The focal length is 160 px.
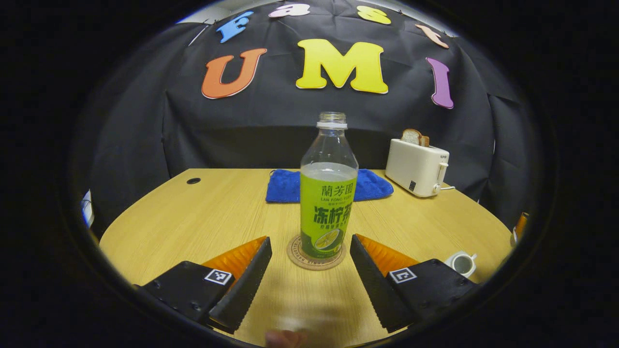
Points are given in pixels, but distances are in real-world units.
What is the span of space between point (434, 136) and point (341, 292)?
2.472 ft

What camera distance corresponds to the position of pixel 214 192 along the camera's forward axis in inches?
14.19

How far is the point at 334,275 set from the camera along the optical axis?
0.527 ft

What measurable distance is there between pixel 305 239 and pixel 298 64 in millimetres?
596

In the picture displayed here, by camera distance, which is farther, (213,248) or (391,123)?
(391,123)

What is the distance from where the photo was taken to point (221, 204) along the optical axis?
1.018 feet

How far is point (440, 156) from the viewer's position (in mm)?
302

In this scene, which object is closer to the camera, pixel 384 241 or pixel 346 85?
pixel 384 241

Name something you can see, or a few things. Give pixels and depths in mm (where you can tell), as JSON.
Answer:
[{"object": "round coaster", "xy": [300, 258], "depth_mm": 187}, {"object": "white toaster", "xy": [418, 166], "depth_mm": 345}, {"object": "wooden table", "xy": [193, 222], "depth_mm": 233}, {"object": "white teapot", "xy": [462, 263]}, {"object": "water bottle", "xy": [329, 193]}, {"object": "blue cloth", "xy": [285, 186], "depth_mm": 398}]

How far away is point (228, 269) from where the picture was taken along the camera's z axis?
0.08m

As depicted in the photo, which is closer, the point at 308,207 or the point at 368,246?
the point at 368,246

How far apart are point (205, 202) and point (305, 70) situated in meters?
0.56

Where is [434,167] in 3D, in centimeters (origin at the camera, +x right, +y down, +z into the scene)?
(33.3, -3.2, 31.4)

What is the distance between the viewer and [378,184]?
398 mm

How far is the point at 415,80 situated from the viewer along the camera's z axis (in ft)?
1.30

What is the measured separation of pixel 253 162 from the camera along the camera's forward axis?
548 mm

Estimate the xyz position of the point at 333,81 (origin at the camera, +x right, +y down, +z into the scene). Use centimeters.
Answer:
(8.3, -38.0, 43.5)

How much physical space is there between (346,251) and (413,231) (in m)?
0.15
